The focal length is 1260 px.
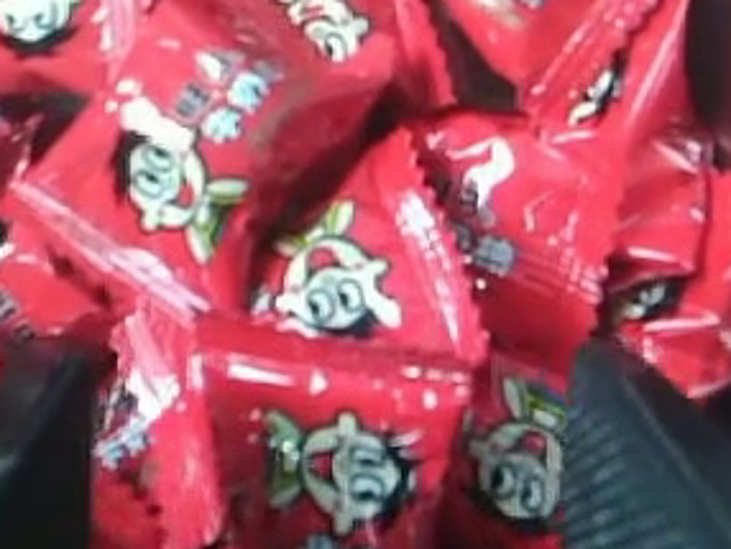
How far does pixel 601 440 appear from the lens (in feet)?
0.36

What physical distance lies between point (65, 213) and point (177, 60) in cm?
2.2

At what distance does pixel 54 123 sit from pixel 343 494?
0.221 feet

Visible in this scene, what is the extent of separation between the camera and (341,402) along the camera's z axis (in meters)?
0.13

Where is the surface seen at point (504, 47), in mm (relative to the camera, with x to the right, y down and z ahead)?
(17, -27, 149)

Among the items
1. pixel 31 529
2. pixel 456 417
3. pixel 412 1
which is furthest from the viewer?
pixel 412 1

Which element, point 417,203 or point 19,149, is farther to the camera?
point 19,149

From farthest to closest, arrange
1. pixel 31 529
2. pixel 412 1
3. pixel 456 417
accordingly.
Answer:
pixel 412 1 > pixel 456 417 > pixel 31 529

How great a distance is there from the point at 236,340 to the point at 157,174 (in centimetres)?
2.2

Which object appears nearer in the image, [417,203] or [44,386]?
[44,386]

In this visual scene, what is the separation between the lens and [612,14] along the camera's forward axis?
144mm

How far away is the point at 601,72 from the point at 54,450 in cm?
7.8

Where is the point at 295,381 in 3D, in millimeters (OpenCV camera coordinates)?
(-7, 11, 133)

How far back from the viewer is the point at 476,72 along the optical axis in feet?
0.51

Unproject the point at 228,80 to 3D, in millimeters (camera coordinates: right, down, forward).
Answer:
(-16, -22, 141)

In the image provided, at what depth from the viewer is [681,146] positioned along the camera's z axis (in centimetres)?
14.9

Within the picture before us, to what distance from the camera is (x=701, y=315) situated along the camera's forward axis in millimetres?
146

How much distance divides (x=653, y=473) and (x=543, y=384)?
1.86 inches

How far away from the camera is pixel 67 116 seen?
0.17 metres

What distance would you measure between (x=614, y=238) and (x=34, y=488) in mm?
75

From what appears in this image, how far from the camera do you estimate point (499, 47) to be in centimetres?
14.9

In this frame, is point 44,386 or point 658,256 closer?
point 44,386

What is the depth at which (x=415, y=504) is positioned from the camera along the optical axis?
0.437 ft
